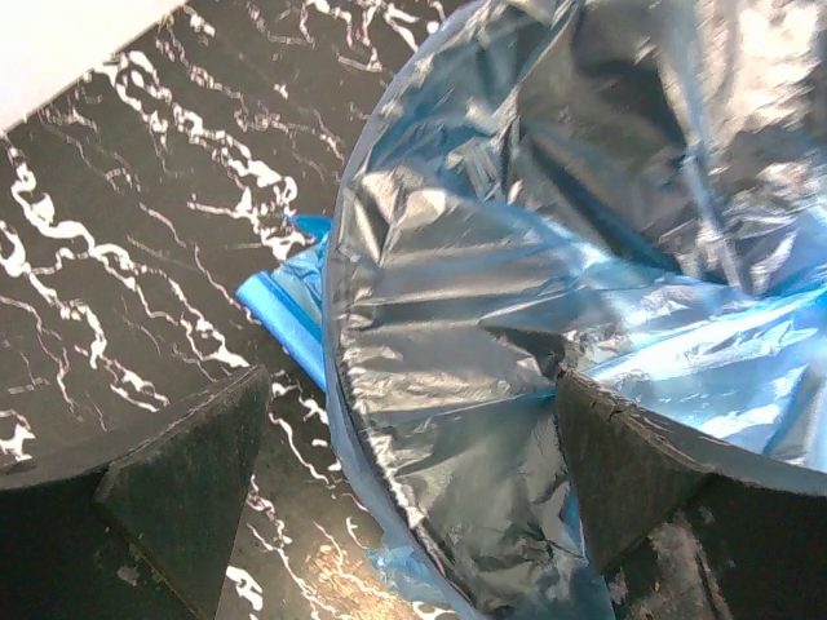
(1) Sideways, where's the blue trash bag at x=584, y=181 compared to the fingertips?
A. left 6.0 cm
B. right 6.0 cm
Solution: B. right 6.0 cm
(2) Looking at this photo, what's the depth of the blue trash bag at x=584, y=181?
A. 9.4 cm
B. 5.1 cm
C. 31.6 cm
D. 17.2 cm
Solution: D. 17.2 cm
